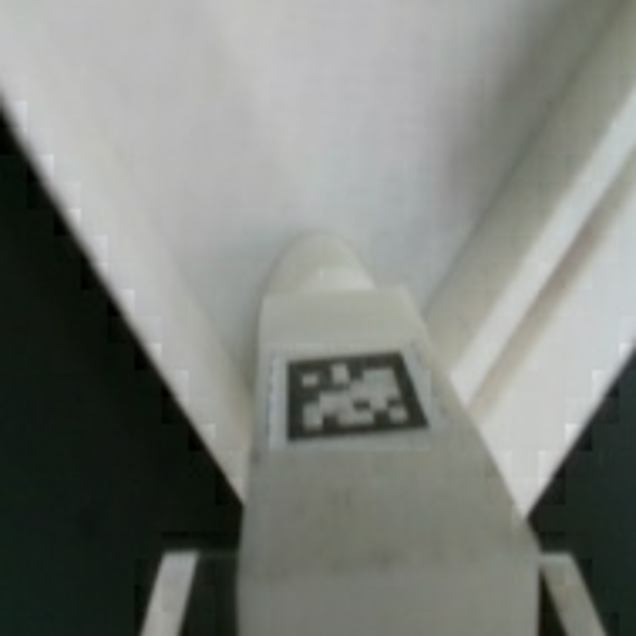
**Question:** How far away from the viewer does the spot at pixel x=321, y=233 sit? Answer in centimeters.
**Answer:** approx. 14.6 centimeters

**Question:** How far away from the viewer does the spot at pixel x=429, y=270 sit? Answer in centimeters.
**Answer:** approx. 15.3 centimeters

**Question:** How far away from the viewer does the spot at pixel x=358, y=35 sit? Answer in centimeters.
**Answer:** approx. 14.0 centimeters

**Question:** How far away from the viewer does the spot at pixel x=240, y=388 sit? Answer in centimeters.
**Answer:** approx. 14.1 centimeters

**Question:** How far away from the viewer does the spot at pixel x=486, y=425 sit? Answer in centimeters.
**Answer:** approx. 13.2 centimeters

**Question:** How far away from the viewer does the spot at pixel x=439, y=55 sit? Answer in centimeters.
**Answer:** approx. 14.5 centimeters

